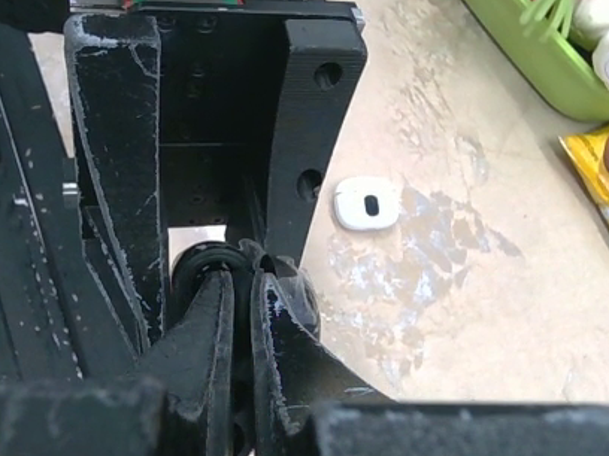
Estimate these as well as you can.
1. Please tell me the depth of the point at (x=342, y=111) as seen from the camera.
Approximately 15.9 cm.
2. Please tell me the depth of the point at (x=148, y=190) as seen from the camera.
Approximately 15.2 cm.
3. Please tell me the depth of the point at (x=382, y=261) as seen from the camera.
Approximately 50.0 cm.
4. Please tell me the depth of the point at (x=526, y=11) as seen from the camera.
Approximately 49.2 cm.
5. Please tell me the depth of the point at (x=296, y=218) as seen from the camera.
Approximately 17.1 cm.
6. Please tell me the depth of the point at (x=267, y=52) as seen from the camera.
Approximately 15.5 cm.
